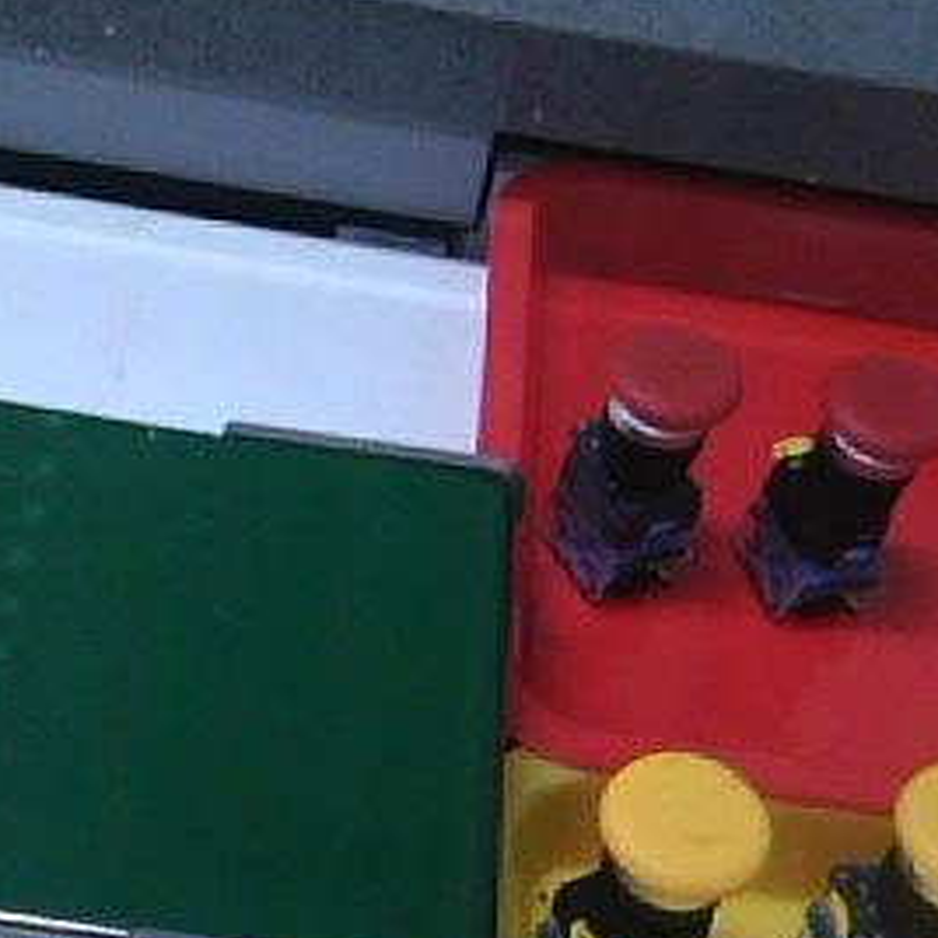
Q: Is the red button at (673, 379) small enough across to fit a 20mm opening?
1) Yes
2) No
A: 2
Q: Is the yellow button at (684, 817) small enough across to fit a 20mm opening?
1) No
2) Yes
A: 1
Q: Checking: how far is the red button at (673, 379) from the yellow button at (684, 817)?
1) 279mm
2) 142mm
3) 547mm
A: 2
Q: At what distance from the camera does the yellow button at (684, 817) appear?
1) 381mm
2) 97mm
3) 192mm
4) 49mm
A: 1
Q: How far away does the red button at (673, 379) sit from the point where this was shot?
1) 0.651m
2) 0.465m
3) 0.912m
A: 2
